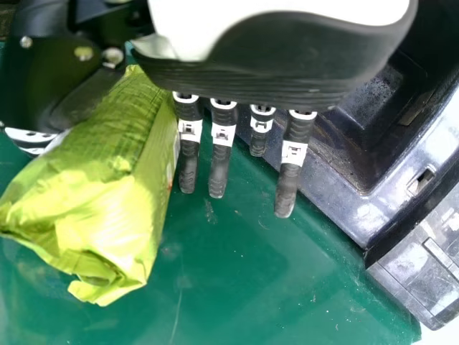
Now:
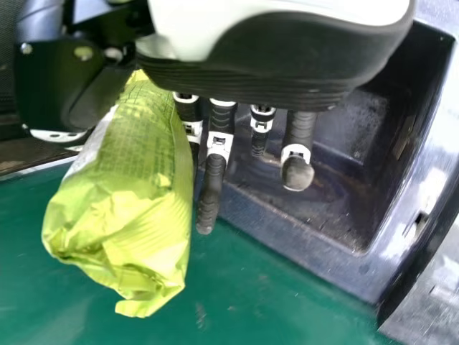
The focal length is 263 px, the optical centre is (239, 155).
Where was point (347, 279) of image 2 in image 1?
[343, 216]
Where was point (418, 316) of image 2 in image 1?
[405, 266]
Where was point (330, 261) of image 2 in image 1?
[332, 194]
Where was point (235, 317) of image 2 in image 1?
[239, 222]
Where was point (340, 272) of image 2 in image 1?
[338, 208]
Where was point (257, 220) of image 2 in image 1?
[271, 139]
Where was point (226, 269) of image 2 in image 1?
[234, 177]
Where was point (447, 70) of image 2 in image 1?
out of view
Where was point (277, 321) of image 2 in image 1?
[277, 237]
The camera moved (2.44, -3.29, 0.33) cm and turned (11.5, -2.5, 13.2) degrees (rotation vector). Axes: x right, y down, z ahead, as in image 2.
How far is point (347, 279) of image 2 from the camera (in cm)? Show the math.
Same point in image 1: (343, 216)
Lens distortion: too large to triangulate
Depth: about 19.8 cm
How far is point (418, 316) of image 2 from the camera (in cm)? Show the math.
Same point in image 1: (405, 266)
Lens distortion: too large to triangulate
Depth: about 14.4 cm
